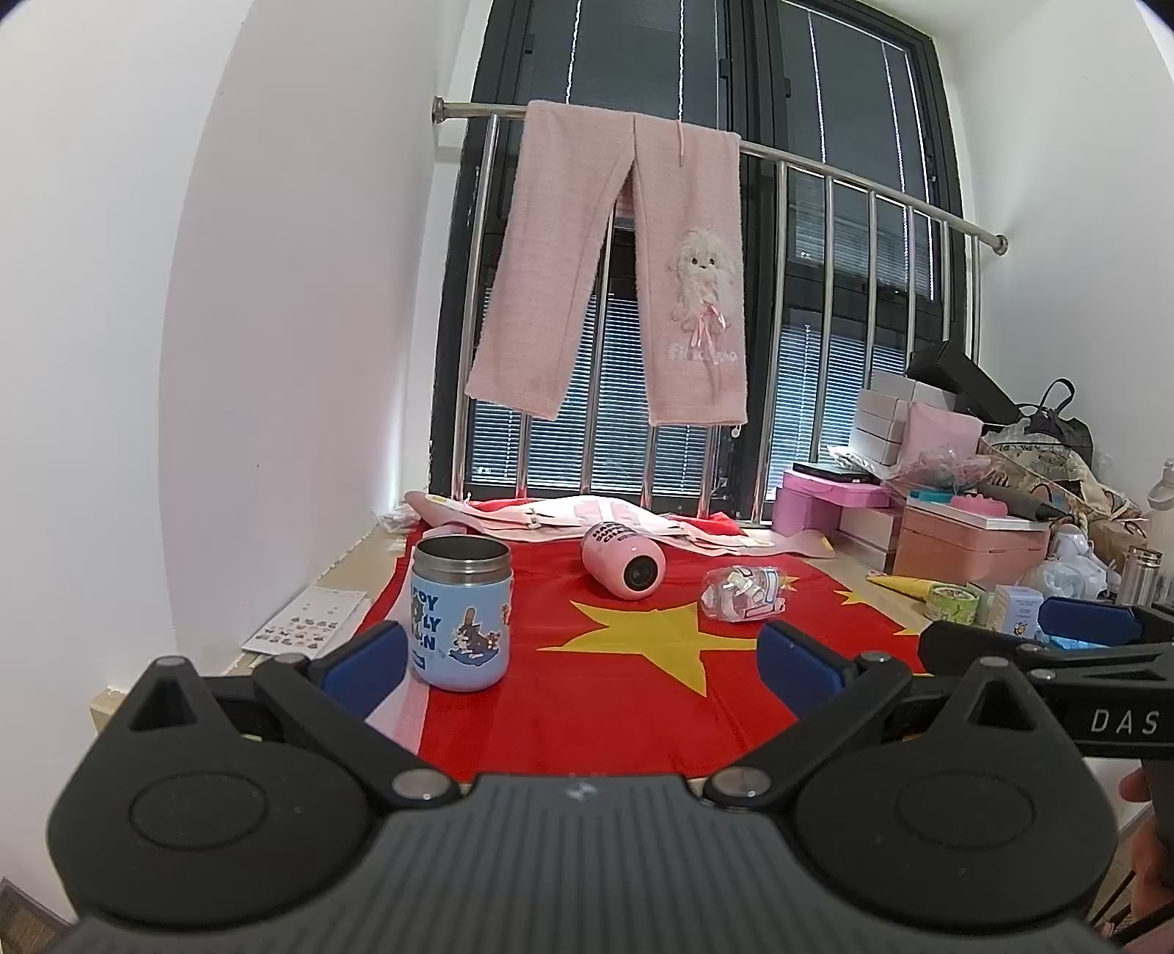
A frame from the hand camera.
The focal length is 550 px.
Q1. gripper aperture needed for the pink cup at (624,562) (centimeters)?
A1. 8.1 centimeters

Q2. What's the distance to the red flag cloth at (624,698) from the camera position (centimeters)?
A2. 43.5 centimeters

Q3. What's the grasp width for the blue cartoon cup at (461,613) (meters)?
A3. 0.080 meters

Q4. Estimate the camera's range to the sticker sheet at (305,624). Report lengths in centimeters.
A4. 50.1 centimeters

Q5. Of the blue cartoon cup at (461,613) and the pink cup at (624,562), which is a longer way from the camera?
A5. The pink cup

